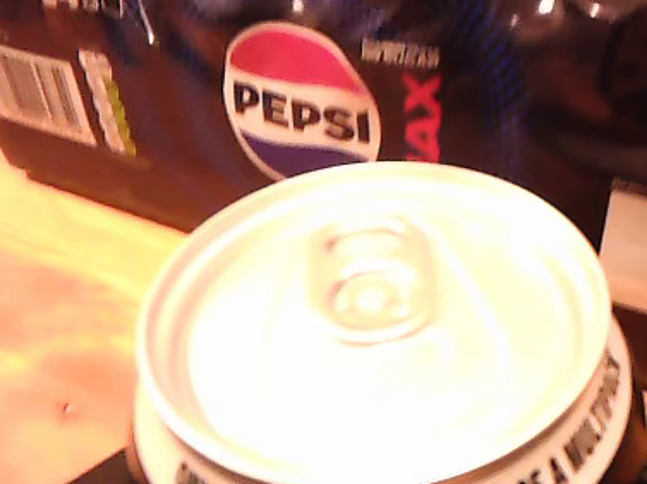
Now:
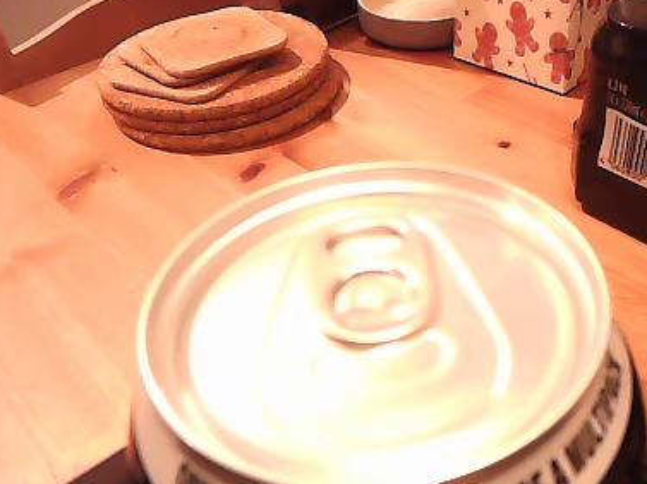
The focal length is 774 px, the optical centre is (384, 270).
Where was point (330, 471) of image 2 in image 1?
moved
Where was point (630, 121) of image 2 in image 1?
out of view
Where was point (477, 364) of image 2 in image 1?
moved
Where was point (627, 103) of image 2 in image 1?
out of view
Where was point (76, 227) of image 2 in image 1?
out of view
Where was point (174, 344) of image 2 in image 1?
moved
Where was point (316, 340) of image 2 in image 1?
moved
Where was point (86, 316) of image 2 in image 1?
out of view
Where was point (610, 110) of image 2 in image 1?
out of view
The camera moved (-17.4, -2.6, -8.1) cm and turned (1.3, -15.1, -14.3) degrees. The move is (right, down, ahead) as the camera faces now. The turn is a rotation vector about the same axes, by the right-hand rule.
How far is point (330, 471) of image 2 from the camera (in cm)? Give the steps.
Match in image 1: it moved, so can't triangulate
Depth ≈ 7.1 cm
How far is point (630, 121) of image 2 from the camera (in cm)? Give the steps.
Match in image 1: out of view, so can't triangulate
Depth ≈ 41.3 cm
